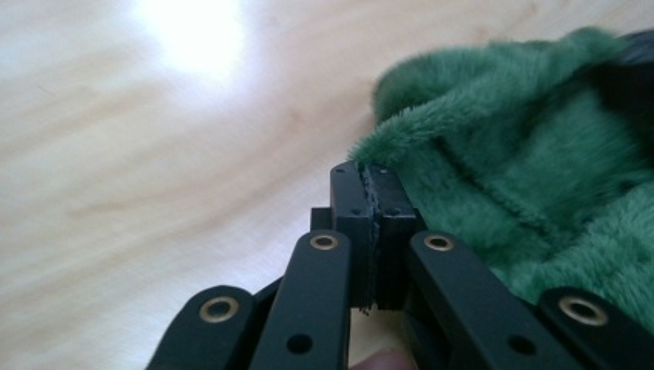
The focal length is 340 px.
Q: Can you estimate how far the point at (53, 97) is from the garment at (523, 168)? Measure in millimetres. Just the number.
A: 206
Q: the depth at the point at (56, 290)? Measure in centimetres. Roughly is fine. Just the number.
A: 11
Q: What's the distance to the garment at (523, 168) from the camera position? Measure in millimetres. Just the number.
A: 136
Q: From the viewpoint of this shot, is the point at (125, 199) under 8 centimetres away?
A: No.
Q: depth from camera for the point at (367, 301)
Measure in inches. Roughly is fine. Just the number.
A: 3
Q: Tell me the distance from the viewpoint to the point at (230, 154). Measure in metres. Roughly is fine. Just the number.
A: 0.14
